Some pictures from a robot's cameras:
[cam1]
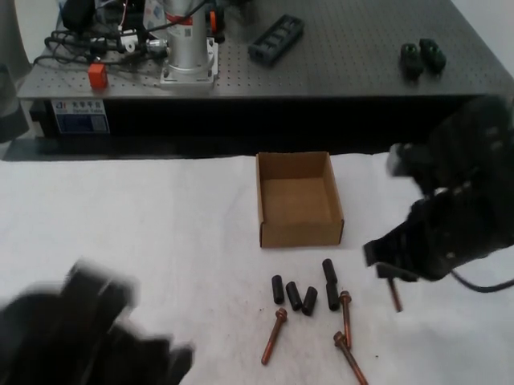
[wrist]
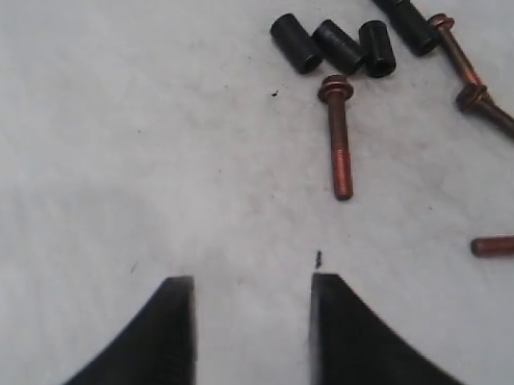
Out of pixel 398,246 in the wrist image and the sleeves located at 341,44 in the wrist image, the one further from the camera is the sleeves located at 341,44 in the wrist image.
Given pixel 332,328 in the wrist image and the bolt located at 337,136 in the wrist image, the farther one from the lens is the bolt located at 337,136 in the wrist image.
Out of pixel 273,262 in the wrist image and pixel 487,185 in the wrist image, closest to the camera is pixel 273,262 in the wrist image.
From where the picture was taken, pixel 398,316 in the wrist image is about 24.7cm away.
